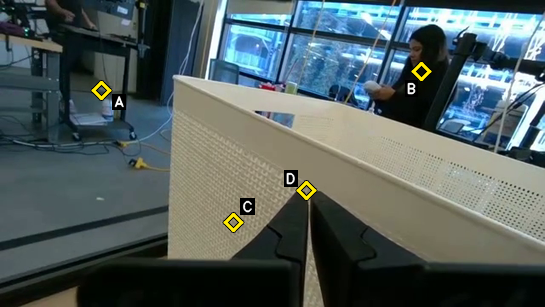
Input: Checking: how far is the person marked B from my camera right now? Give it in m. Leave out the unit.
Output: 1.83
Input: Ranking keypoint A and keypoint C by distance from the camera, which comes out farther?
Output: keypoint A
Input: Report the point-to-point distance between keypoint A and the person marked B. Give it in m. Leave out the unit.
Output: 3.61
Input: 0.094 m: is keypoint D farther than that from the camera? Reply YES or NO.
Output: YES
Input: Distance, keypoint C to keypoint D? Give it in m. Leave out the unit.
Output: 0.07
